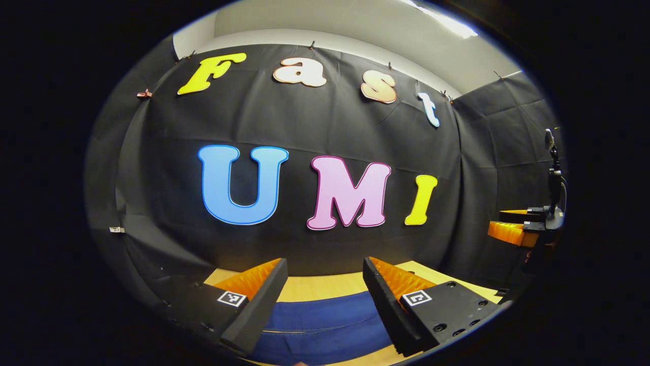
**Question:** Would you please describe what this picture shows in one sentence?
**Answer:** A fisheye camera view shows a gripper's two black and orange fingers over a wooden table with a blue covering, facing a black cloth hung with colourful letters spelling "Fast UMI".

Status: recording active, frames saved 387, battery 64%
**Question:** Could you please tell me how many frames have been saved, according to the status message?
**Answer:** 387 frames

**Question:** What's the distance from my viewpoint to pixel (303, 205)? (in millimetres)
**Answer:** 565

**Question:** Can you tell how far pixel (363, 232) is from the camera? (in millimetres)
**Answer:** 628

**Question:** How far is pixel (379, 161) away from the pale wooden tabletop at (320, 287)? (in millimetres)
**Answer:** 666

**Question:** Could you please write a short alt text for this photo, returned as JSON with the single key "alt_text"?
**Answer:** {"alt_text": "Fisheye view of colourful letters on a black cloth backdrop, with two gripper fingers in front of a wooden table."}

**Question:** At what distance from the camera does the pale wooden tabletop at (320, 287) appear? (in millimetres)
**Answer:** 585

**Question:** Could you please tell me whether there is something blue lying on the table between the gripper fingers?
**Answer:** Yes, there is.

